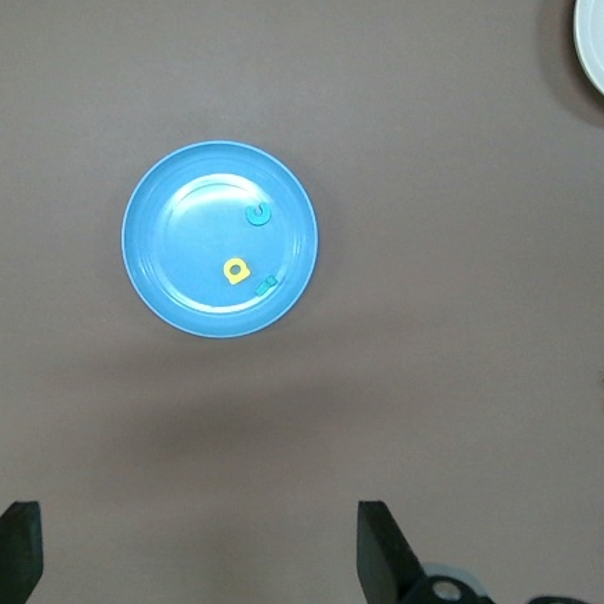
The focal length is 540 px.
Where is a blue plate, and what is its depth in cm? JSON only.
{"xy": [183, 248], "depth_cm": 55.9}
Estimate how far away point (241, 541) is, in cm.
62.5
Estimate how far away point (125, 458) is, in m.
0.604
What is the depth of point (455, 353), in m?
0.590
